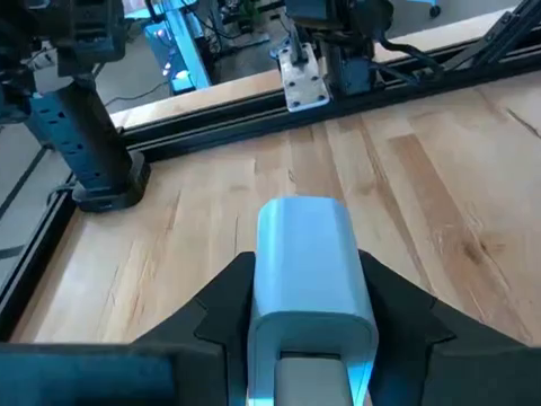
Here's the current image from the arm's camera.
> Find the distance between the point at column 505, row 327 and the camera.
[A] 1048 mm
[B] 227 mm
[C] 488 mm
B
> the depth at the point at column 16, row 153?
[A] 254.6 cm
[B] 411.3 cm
A
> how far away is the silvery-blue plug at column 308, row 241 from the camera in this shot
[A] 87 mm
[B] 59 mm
A
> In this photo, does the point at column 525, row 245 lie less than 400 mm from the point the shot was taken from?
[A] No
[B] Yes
B
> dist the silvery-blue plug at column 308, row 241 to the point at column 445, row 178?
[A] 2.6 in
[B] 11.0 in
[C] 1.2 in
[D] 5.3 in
B
